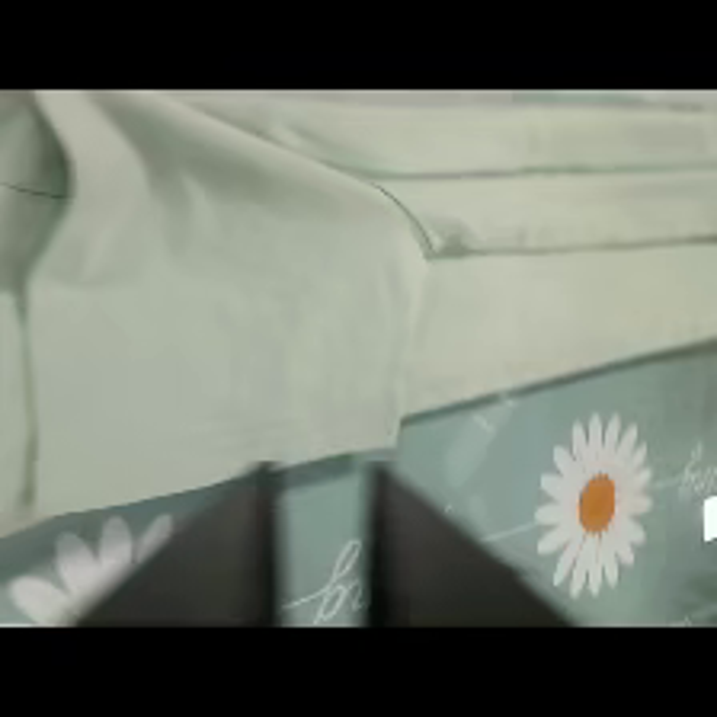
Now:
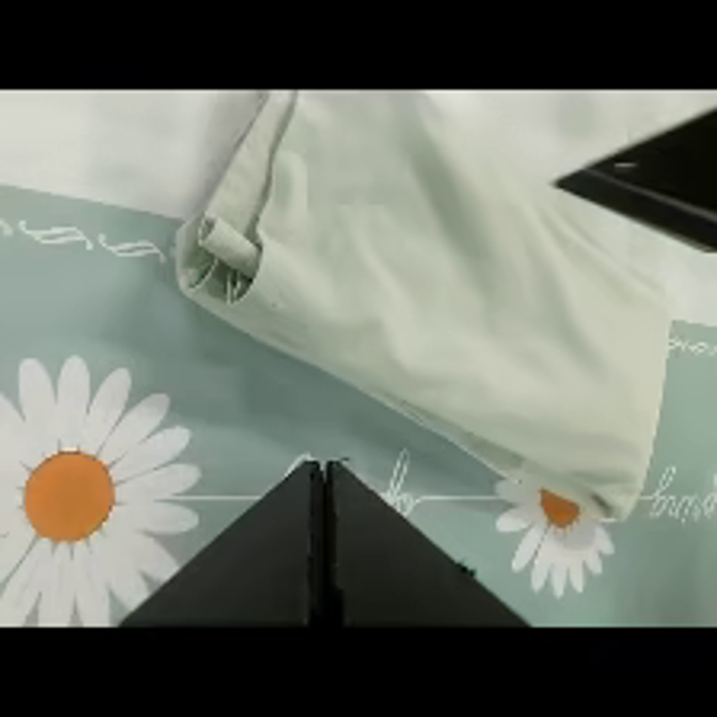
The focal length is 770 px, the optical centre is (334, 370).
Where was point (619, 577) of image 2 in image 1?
[648, 561]
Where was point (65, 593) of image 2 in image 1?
out of view
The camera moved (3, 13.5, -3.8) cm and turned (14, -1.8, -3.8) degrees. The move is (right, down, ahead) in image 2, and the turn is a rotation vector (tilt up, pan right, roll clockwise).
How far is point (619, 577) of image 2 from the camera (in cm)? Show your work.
In image 1: (648, 561)
Lens distortion: small
With the camera's turn undone = (648, 561) rotated by (-14, 1.8, 3.8) degrees = (689, 808)
Shift in y = 808 - 577 = 231 px
Pixels from centre = 808 - 370 = 438 px
Depth = (focal length × move down - pixels from centre × move ahead) / shift = (770 × 13.5 - 438 × (-3.8)) / 231 = (10395 - (-1664.4)) / 231 = 12059.4 / 231 = 52.2 cm
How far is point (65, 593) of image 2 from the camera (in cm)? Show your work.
In image 1: out of view, so can't triangulate
Depth ≈ 32.2 cm
